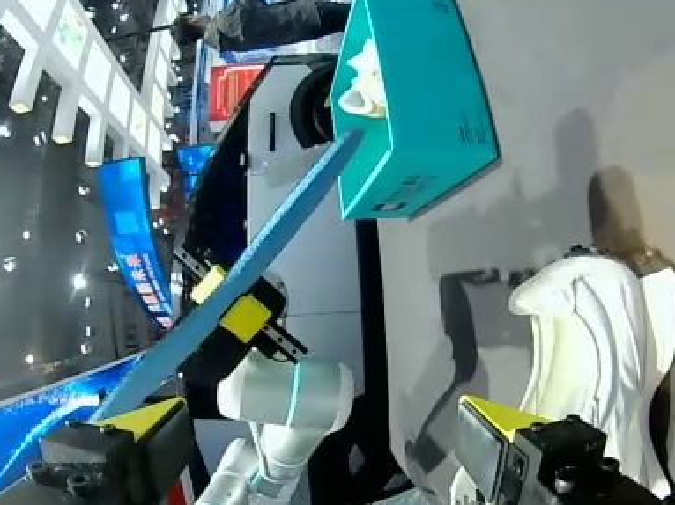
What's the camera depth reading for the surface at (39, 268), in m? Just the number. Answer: 4.41
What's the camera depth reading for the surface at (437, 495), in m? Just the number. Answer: 0.61
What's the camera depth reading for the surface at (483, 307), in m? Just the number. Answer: 0.48
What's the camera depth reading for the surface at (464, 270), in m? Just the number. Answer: 0.54
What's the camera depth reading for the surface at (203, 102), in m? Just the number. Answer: 6.49
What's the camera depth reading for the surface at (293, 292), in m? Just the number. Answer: 2.66
